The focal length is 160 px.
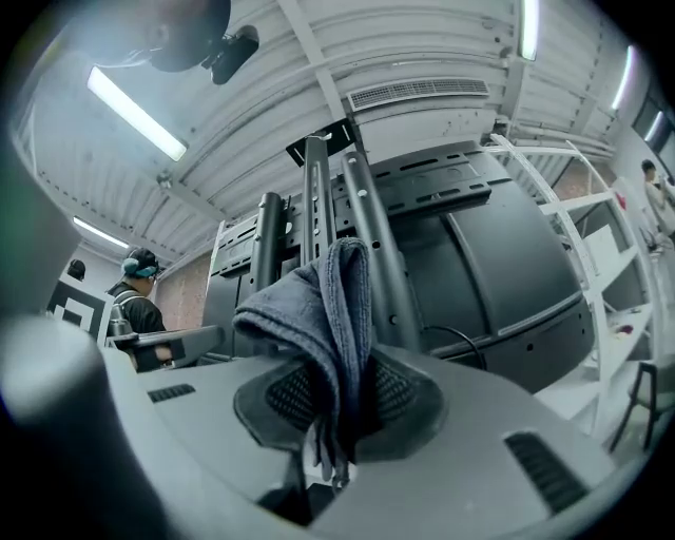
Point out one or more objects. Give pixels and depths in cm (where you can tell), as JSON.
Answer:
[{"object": "TV", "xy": [507, 264]}, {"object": "stand", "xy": [363, 200], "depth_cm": 22.7}, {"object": "cloth", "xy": [315, 307], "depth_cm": 9.4}, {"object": "cable", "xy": [464, 335]}]

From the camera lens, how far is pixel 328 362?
0.075 m

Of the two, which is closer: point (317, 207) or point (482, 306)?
point (482, 306)

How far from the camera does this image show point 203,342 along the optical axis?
0.416 ft

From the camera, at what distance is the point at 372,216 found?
0.690 feet

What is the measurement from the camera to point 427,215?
0.811ft

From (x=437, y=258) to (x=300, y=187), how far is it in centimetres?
205.0

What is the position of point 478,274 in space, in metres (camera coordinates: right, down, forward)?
(0.251, 0.015, 0.238)

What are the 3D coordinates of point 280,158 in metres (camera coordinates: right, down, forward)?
(-0.677, -1.197, 1.506)

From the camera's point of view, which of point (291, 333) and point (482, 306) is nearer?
point (291, 333)

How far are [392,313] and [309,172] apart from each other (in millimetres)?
392

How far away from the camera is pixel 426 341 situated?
23.4cm

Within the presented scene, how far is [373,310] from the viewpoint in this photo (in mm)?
172

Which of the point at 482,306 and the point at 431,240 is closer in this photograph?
the point at 482,306

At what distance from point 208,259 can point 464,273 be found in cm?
322.0

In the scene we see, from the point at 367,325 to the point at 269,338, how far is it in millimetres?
57

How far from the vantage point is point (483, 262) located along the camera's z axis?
241mm

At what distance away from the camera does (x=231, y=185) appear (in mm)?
1690
